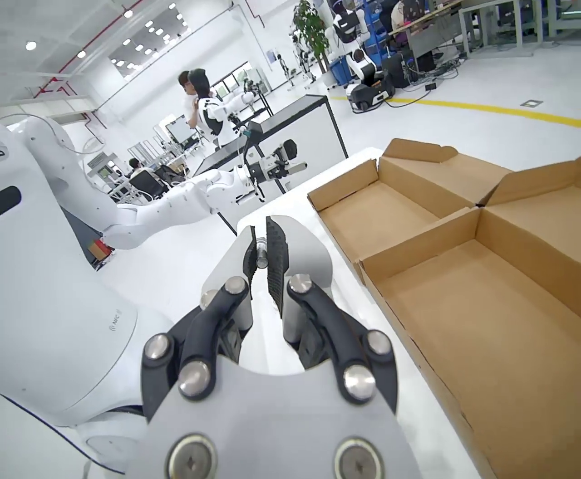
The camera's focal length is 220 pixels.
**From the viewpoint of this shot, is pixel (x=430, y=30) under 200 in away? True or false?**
True

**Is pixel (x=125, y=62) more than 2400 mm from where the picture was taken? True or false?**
True

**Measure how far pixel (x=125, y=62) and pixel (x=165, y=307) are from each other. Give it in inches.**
230.9 in

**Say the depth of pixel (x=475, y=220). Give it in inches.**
13.4 in

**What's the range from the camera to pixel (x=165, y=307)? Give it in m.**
2.205 m

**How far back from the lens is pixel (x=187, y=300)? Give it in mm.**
2114 mm

